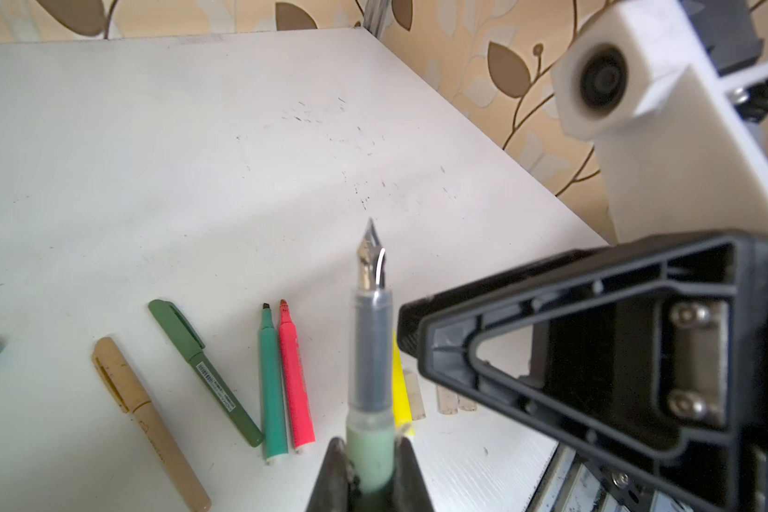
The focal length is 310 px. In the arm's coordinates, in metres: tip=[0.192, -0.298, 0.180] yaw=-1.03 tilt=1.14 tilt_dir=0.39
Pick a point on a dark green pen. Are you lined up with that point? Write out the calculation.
Dark green pen: pixel (205, 373)
Where the gripper would land, going straight down: (370, 454)
Error right in the image ≈ -0.080 m
Error up in the image ≈ 0.071 m
Image right, in the arm's axes = (cos(yaw), sin(yaw)) = (cos(-1.03), sin(-1.03)) = (0.515, -0.857)
Image up, in the arm's axes = (-sin(yaw), cos(yaw)) = (0.857, 0.515)
Move = error right × image right + error up × image up = -0.080 × (0.515, -0.857) + 0.071 × (0.857, 0.515) = (0.020, 0.105) m
Goal = tip + move = (0.192, -0.298) + (0.020, 0.105) = (0.212, -0.193) m
Length of the move = √(0.020² + 0.105²) = 0.107 m
Lined up (within 0.02 m)? 0.107 ≥ 0.02, so no
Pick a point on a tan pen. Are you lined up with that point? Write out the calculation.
Tan pen: pixel (151, 425)
Where the gripper would land, going straight down: (370, 454)
Error right in the image ≈ -0.105 m
Error up in the image ≈ 0.036 m
Image right, in the arm's axes = (cos(yaw), sin(yaw)) = (cos(-1.03), sin(-1.03)) = (0.515, -0.857)
Image up, in the arm's axes = (-sin(yaw), cos(yaw)) = (0.857, 0.515)
Move = error right × image right + error up × image up = -0.105 × (0.515, -0.857) + 0.036 × (0.857, 0.515) = (-0.023, 0.109) m
Goal = tip + move = (0.192, -0.298) + (-0.023, 0.109) = (0.169, -0.189) m
Length of the move = √((-0.023)² + 0.109²) = 0.111 m
Lined up (within 0.02 m)? 0.111 ≥ 0.02, so no
